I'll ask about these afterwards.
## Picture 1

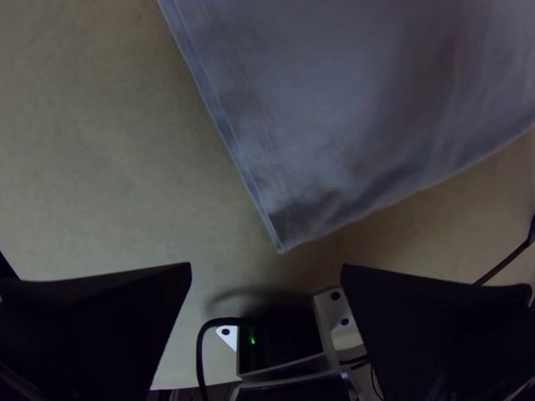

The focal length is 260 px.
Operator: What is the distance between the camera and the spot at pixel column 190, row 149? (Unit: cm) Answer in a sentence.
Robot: Measured from the camera, the spot at pixel column 190, row 149 is 14.2 cm away.
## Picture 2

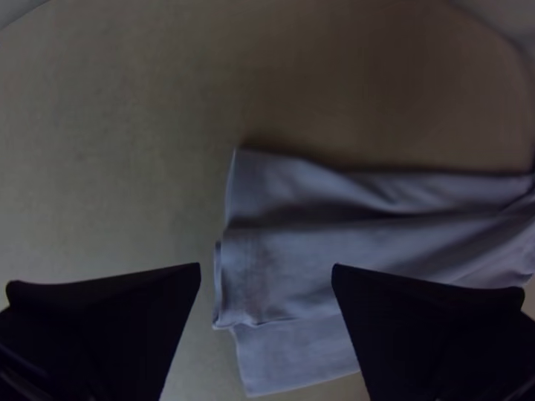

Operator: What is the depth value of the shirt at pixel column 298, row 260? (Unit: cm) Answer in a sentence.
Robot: The estimated depth of the shirt at pixel column 298, row 260 from the camera is 16.1 cm.
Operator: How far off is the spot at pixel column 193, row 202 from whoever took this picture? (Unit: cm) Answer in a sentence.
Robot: The range from the camera to the spot at pixel column 193, row 202 is 16.4 cm.
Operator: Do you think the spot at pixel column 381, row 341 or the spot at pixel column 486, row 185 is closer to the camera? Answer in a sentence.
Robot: Comparing the spot at pixel column 381, row 341 with the spot at pixel column 486, row 185, the nearer to the camera is the spot at pixel column 381, row 341.
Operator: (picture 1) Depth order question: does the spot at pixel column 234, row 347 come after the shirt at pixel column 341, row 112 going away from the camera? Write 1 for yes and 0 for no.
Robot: 1
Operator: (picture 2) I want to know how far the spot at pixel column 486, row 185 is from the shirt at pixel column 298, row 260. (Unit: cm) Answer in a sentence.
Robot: Measured in 3D, the distance from the spot at pixel column 486, row 185 to the shirt at pixel column 298, row 260 is 22.6 cm.
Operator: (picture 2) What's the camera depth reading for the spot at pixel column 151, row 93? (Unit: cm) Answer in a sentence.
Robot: The range from the camera to the spot at pixel column 151, row 93 is 15.6 cm.
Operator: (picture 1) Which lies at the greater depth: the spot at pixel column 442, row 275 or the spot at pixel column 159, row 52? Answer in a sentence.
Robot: Looking at the spot at pixel column 442, row 275 and the spot at pixel column 159, row 52, the one further back is the spot at pixel column 442, row 275.
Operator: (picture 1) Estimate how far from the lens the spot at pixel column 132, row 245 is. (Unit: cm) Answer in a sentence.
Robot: The z-distance from the camera to the spot at pixel column 132, row 245 is 16.4 cm.
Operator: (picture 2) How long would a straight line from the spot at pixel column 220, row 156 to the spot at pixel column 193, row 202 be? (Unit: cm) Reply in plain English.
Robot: Straight-line distance, the spot at pixel column 220, row 156 to the spot at pixel column 193, row 202: 3.5 cm.
